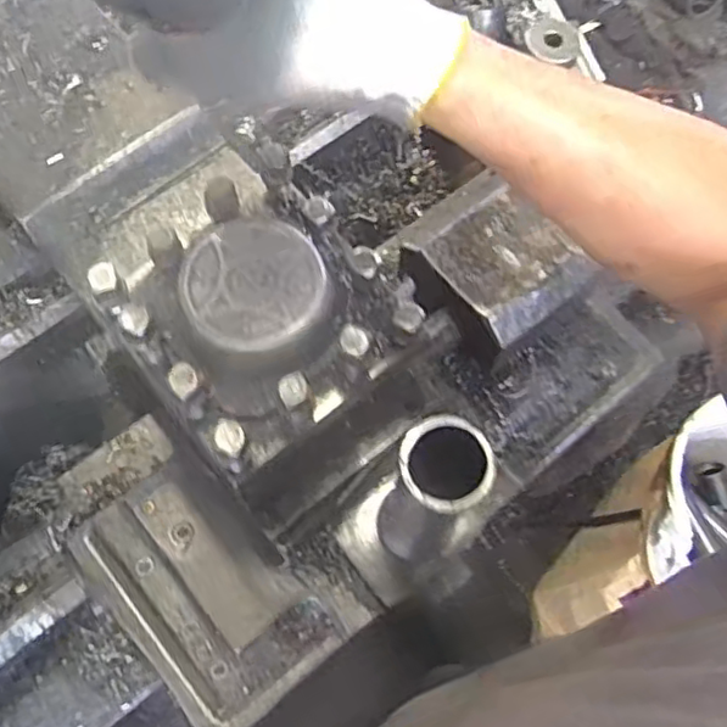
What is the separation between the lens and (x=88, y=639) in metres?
0.64

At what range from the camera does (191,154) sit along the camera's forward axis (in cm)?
66.4

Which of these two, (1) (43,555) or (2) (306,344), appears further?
(1) (43,555)

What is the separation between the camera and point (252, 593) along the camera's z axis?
572 millimetres

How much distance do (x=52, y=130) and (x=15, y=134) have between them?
31mm

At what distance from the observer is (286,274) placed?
430 millimetres

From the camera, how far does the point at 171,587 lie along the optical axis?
1.905 feet

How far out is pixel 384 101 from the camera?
329 millimetres

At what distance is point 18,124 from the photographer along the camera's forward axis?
644 mm

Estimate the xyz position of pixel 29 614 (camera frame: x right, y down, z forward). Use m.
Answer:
(-0.257, 0.193, 0.584)

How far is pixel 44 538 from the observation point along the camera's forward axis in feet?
2.02

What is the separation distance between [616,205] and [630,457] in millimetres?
1247

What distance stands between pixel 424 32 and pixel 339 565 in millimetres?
387

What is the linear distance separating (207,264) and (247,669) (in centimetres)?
30.9

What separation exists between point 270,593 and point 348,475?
118 millimetres

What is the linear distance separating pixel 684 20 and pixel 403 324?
0.51 m

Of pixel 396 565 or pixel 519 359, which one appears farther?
pixel 519 359

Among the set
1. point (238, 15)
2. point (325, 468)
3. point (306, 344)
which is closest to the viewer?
point (238, 15)

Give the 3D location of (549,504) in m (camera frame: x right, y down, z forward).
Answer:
(0.359, 0.272, 1.455)

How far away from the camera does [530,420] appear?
0.63 metres

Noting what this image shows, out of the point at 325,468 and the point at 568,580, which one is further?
the point at 568,580

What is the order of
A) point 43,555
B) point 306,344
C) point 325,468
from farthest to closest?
point 43,555
point 325,468
point 306,344

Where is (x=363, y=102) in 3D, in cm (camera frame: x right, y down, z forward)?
(0.0, -11.4, 32.8)
